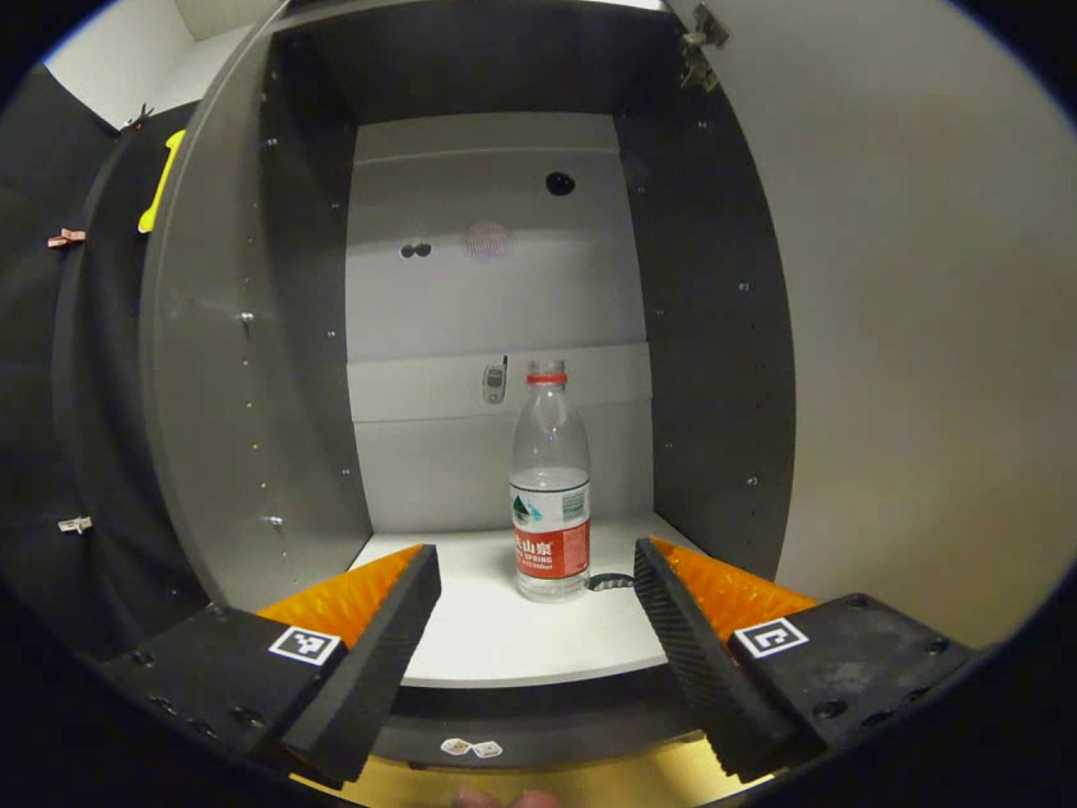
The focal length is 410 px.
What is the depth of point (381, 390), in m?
0.443
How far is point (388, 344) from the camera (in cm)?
45.0
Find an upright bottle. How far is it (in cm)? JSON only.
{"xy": [551, 481], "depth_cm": 28.4}
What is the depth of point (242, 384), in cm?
22.7
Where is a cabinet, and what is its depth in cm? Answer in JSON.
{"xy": [251, 311], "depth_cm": 24.4}
